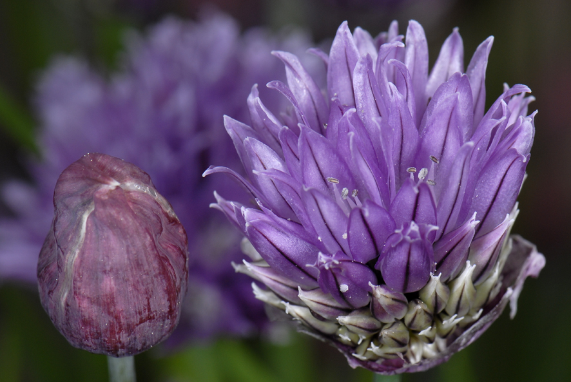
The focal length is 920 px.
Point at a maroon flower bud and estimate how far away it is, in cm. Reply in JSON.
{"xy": [113, 259], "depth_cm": 6.6}
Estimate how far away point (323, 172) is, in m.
0.069
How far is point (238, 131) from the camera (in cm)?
7.4
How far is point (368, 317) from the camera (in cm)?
7.0
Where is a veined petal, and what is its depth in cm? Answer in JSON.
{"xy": [446, 125], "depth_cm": 6.9}
